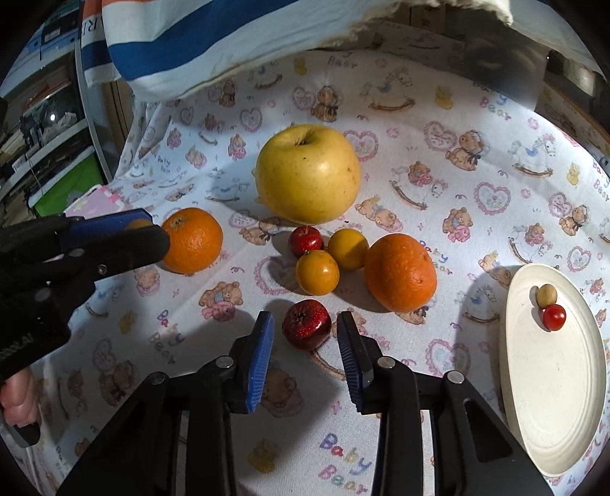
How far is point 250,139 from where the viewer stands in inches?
9.75

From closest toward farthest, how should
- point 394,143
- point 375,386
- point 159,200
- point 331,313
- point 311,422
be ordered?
point 375,386, point 311,422, point 331,313, point 394,143, point 159,200

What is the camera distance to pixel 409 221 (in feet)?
0.657

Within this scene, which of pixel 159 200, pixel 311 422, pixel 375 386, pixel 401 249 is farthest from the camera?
pixel 159 200

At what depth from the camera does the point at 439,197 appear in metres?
0.184

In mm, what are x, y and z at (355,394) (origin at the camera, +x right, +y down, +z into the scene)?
(18, 49, 73)

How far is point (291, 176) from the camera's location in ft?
0.490

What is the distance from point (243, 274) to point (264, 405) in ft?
0.301

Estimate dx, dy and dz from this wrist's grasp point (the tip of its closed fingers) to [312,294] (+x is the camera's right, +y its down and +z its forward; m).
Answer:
(0.004, -0.013, 0.017)

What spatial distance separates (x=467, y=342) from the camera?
12.5 centimetres

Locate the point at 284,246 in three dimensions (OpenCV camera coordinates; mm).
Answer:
(-16, -9, 184)

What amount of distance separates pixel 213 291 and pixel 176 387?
94 mm

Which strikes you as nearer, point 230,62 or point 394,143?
point 230,62

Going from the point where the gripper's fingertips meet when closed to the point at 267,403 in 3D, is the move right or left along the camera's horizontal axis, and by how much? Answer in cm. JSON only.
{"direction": "left", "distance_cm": 2.1}

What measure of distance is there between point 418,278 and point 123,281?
22.2 centimetres

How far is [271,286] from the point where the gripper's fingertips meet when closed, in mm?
41

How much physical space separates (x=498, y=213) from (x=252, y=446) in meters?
0.252

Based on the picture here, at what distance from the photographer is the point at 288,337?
4.72 inches

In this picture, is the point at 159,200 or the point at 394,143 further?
the point at 159,200

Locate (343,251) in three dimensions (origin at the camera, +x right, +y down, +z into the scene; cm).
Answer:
(2.5, -0.4, 15.1)

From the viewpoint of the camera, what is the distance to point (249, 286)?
157 millimetres

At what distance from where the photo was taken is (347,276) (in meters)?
0.164

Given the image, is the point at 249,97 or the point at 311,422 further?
the point at 249,97

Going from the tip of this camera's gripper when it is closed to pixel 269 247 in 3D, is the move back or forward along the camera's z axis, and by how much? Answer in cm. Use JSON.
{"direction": "forward", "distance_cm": 5.3}

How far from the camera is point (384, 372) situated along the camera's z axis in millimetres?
72

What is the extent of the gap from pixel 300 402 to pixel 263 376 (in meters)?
0.041

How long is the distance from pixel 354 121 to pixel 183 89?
0.167 metres
